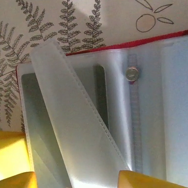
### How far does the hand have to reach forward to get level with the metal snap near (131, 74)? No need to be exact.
20 mm.

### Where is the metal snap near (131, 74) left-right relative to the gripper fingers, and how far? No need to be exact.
26 mm right.

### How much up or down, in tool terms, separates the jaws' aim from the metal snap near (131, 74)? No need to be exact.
48 mm up.

